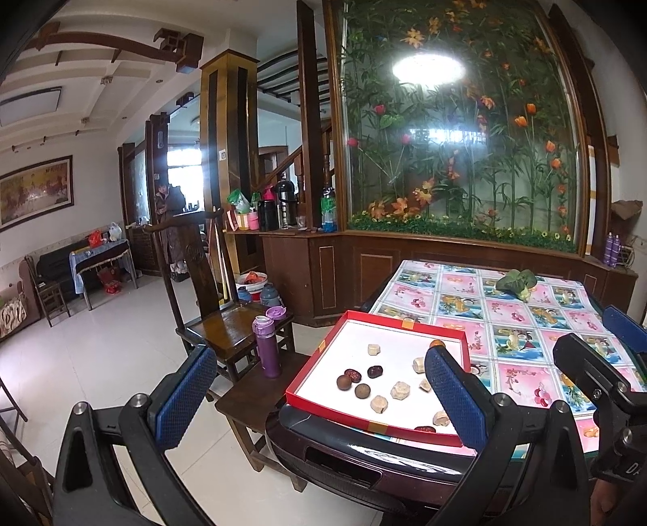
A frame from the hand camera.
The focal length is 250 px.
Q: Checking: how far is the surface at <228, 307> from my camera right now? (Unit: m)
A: 1.25
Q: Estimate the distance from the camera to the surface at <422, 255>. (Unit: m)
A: 1.53
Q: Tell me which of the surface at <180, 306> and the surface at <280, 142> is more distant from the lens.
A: surface at <280, 142>
